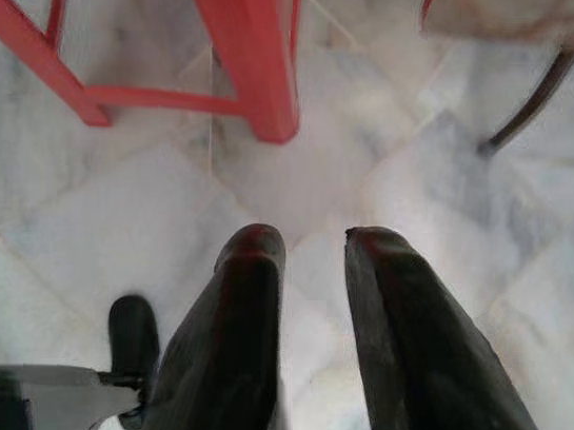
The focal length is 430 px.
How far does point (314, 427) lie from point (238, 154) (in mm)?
434

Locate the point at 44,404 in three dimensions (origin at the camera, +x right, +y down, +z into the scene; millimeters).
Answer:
(-208, 162, 368)

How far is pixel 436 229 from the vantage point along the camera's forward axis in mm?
679

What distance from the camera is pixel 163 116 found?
666 mm

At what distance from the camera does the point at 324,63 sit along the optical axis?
686 millimetres

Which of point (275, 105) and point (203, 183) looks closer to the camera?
point (275, 105)

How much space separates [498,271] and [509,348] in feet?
0.404

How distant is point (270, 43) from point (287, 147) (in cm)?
28.1

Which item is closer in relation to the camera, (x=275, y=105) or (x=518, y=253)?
(x=275, y=105)

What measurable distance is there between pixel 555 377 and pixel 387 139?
467mm

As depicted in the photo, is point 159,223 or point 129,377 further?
point 159,223

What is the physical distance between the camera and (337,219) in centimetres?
66.7

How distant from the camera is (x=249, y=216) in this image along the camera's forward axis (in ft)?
2.173

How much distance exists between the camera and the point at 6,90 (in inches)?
26.16

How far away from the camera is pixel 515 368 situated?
2.211ft

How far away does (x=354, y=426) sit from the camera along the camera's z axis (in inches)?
25.43

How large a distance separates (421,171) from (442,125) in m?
0.083

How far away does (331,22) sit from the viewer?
69.1 centimetres

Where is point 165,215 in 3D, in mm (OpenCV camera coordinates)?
(-187, 1, 659)

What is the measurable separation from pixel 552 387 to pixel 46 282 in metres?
0.809

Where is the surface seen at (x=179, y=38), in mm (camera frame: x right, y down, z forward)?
(-168, -275, 662)
